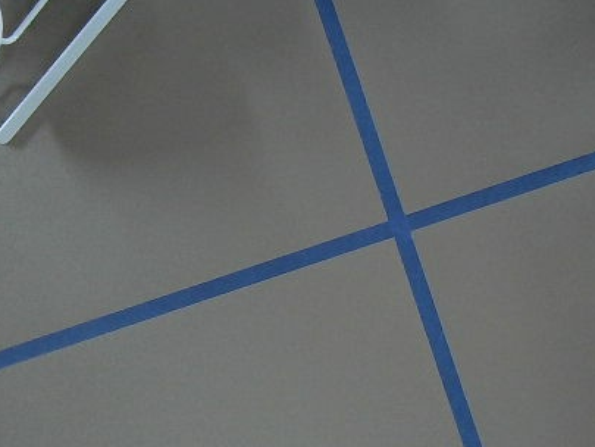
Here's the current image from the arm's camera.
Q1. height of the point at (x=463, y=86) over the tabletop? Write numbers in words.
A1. zero centimetres

